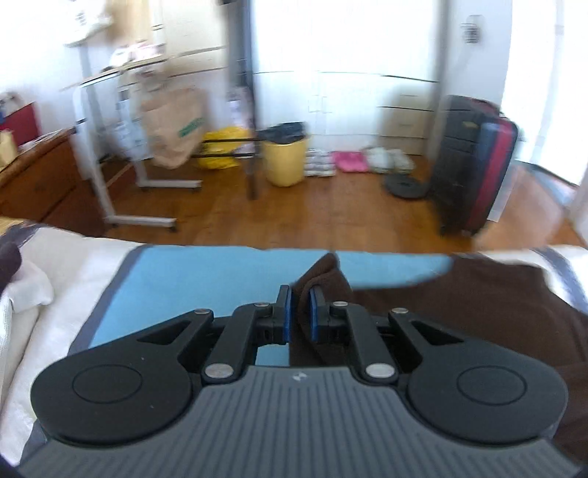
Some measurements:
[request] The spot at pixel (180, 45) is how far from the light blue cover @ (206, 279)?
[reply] 158.1 centimeters
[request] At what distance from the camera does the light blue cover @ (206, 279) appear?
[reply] 32.9 centimeters, roughly.
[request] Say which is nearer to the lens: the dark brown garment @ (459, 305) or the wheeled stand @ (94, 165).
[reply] The dark brown garment is closest.
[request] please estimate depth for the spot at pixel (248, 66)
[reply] Estimated at 126.1 centimeters.
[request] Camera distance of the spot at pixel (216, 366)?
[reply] I'd say 6.2 centimeters.
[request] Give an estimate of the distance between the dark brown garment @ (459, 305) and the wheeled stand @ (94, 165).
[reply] Roughly 132.1 centimeters.
